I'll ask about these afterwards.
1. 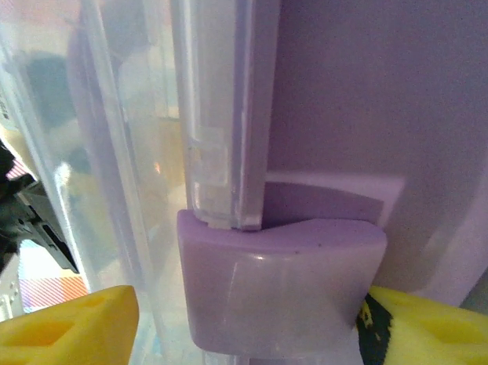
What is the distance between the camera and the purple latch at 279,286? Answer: It's 75 millimeters away.
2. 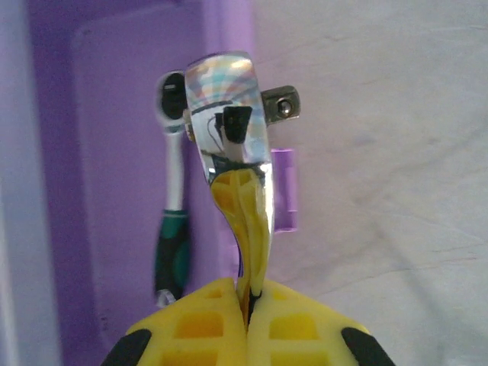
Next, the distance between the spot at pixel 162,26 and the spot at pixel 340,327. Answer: They're about 208 millimeters apart.
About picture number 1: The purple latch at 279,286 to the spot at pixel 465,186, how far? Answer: 51 millimeters or so.
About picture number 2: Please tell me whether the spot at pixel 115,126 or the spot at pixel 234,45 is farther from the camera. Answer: The spot at pixel 115,126 is farther.
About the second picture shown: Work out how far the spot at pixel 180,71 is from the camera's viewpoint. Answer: Looks like 188 millimeters.
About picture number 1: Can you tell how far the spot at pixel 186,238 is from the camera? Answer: Estimated at 74 millimeters.
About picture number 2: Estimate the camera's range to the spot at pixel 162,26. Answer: Looks like 201 millimeters.
